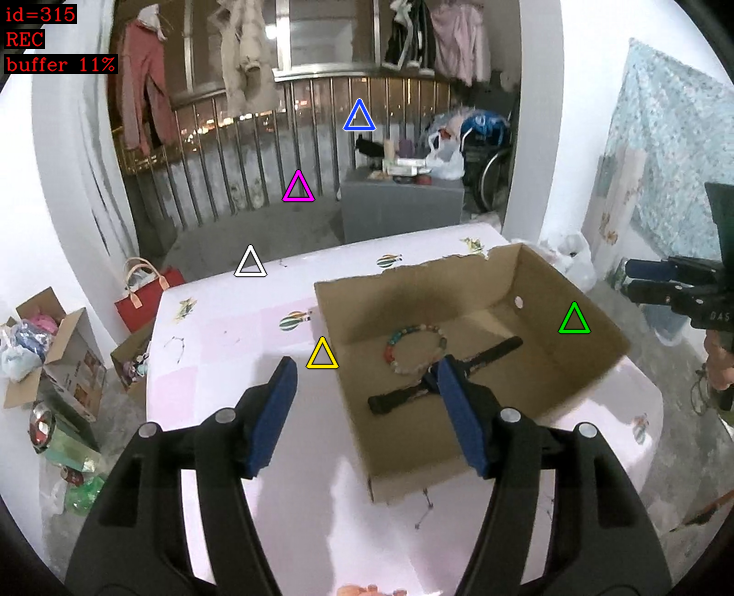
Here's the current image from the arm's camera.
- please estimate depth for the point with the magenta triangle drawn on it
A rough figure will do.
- 83 in
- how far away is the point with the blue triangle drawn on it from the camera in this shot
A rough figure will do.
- 75 in
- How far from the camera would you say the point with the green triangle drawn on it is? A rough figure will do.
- 11 in
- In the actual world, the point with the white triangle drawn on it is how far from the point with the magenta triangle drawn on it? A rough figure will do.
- 36 in
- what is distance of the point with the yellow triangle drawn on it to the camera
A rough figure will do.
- 15 in
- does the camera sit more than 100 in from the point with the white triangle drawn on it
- No
